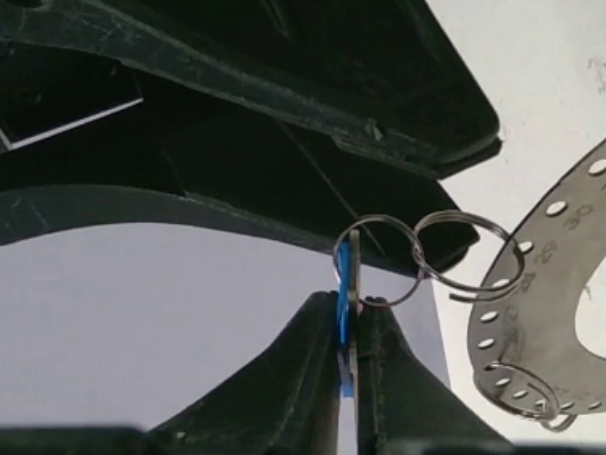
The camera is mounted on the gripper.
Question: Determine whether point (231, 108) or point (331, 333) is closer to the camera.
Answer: Point (331, 333)

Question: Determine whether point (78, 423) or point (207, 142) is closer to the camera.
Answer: Point (207, 142)

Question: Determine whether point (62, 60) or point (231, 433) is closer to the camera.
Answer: Point (231, 433)

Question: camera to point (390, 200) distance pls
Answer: Approximately 5.9 in

